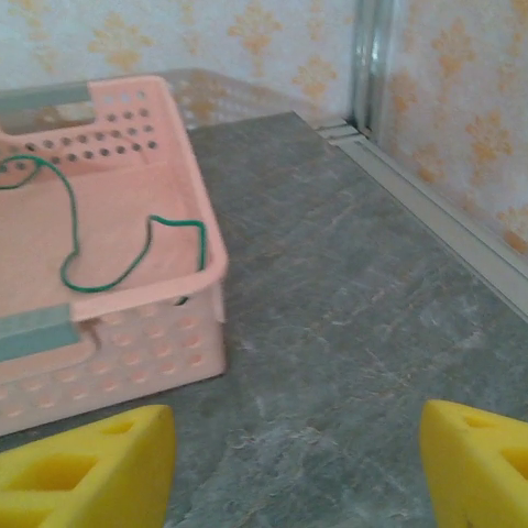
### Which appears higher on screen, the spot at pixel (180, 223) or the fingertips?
the spot at pixel (180, 223)

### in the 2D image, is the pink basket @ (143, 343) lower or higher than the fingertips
higher

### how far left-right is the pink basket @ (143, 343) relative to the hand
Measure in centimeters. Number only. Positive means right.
-7.0

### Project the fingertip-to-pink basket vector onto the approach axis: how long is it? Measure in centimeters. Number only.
9.2

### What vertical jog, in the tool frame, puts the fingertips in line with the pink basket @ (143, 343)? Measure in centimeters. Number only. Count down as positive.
4.8

